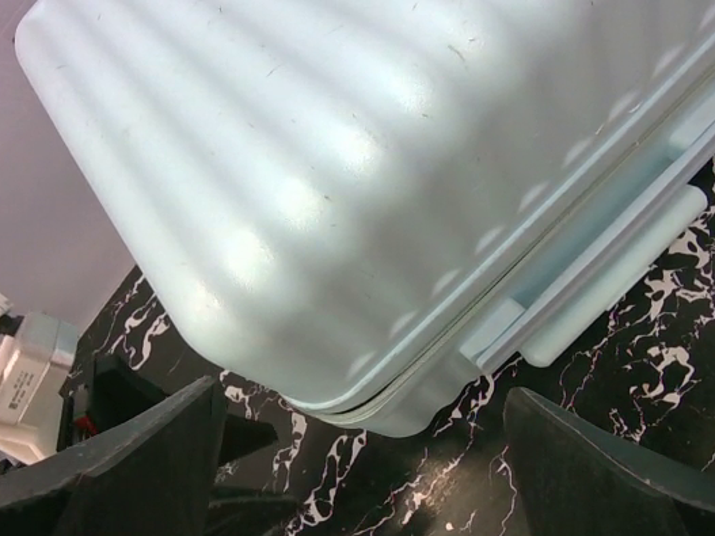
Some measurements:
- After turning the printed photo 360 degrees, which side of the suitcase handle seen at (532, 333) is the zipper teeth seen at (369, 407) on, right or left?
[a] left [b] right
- a
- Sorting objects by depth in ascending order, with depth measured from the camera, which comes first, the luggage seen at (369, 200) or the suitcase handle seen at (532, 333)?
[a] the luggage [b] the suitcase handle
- a
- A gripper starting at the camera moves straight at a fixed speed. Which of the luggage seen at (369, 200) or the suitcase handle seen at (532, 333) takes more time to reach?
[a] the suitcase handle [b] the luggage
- a
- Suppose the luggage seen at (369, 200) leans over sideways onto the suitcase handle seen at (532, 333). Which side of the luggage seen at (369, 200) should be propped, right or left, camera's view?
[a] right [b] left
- a
